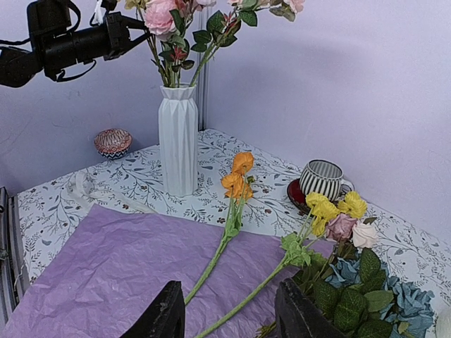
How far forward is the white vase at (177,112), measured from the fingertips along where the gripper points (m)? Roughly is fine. about 0.37 m
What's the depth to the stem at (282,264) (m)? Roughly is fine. about 0.35 m
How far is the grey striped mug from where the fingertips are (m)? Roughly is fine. about 0.44 m
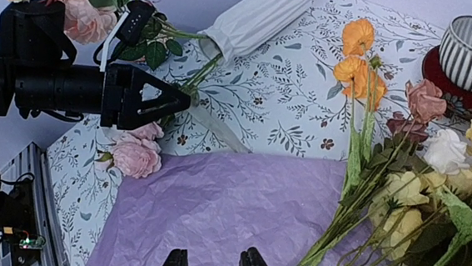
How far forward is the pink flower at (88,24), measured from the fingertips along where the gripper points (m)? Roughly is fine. about 0.23 m
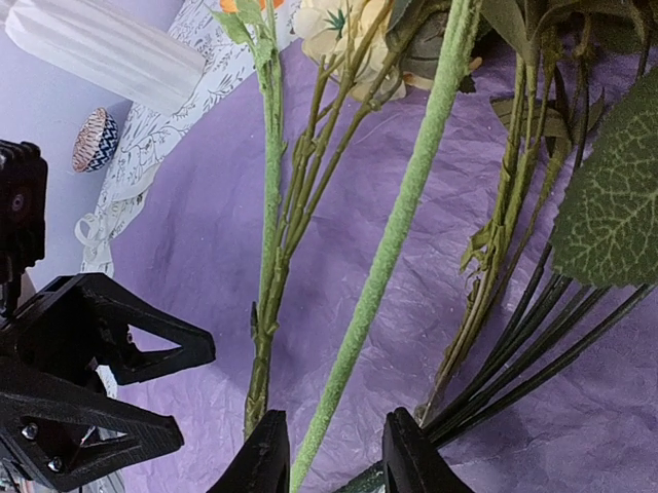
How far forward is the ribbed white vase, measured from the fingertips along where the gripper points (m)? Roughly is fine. about 0.22 m
